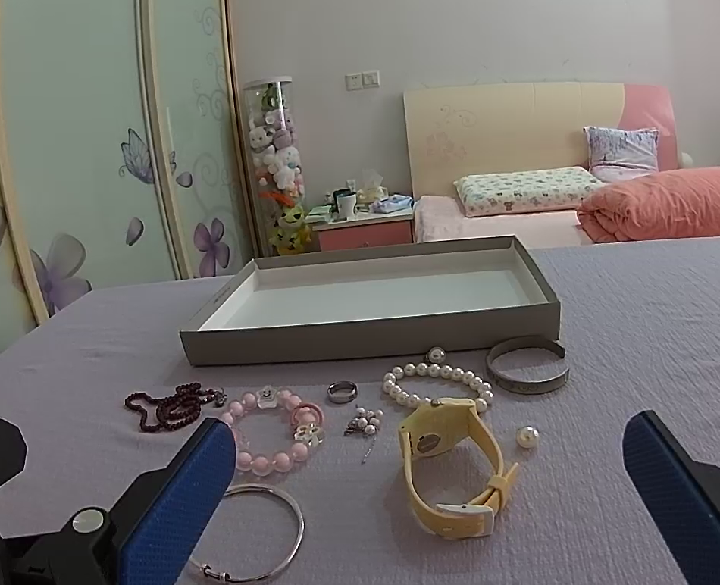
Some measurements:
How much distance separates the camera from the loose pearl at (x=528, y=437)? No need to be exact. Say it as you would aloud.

two hundred fifty millimetres

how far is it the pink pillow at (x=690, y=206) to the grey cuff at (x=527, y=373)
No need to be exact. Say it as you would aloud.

one thousand one hundred fifty-two millimetres

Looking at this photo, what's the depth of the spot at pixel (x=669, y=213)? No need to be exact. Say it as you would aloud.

one thousand eighty-nine millimetres

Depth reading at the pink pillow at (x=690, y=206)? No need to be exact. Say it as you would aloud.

one thousand seventy-eight millimetres

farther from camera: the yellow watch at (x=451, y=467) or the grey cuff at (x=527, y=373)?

the grey cuff

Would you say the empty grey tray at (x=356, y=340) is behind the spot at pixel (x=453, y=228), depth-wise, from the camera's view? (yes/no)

no

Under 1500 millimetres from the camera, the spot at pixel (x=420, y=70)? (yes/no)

no

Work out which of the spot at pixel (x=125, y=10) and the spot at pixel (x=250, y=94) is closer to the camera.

the spot at pixel (x=125, y=10)

